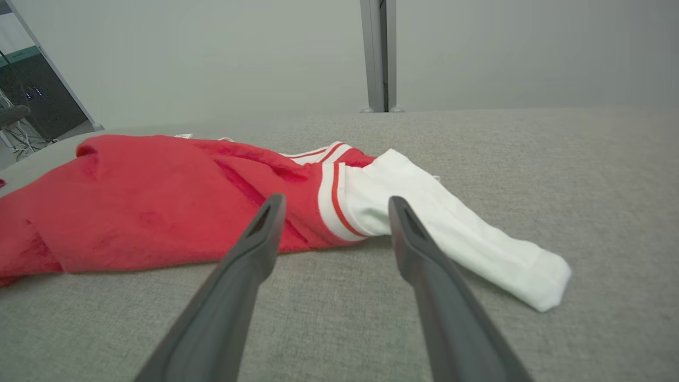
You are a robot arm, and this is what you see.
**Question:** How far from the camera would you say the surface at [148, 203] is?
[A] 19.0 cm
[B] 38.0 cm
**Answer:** [A] 19.0 cm

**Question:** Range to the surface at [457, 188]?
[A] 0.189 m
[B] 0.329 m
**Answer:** [A] 0.189 m

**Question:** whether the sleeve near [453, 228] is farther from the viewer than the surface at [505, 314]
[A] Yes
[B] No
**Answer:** [A] Yes

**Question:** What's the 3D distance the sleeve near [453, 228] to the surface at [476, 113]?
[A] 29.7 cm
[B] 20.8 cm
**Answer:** [B] 20.8 cm

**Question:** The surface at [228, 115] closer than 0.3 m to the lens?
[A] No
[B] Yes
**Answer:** [A] No

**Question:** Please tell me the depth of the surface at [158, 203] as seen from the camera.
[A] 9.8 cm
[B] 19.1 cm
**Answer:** [B] 19.1 cm

